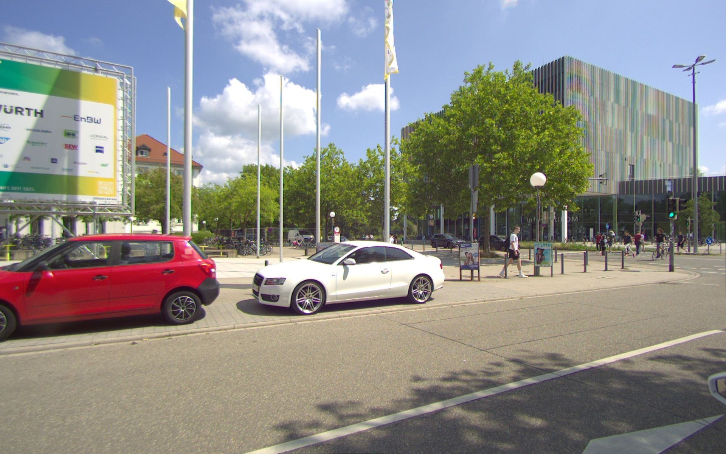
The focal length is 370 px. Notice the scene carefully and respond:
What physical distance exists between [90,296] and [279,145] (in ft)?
51.6

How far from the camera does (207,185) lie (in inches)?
1324

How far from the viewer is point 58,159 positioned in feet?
28.4

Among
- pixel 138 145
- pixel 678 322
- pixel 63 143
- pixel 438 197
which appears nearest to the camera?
pixel 678 322

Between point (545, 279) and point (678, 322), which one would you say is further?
point (545, 279)

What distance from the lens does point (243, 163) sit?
231 feet

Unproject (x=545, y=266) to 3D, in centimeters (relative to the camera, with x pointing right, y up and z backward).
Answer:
(817, -160, -1694)

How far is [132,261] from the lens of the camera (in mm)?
6092

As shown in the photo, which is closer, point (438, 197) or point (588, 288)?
point (588, 288)

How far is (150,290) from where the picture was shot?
6.16 meters

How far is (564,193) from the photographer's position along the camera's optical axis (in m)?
20.3

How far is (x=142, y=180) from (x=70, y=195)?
24.1 m

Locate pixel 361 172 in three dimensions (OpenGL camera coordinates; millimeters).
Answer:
(-397, 5506, -37363)

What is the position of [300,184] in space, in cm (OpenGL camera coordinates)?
(-814, 543, -4672)

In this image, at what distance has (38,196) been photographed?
891cm

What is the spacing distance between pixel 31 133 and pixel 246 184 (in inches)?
778

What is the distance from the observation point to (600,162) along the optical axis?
2456 inches

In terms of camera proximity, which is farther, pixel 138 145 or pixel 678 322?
pixel 138 145

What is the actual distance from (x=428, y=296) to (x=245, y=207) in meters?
23.9

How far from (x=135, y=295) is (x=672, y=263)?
23706 millimetres

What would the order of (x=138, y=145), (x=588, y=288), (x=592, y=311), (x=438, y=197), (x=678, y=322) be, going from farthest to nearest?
(x=138, y=145) → (x=438, y=197) → (x=588, y=288) → (x=592, y=311) → (x=678, y=322)

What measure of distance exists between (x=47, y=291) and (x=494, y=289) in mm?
9476

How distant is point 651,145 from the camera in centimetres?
7068
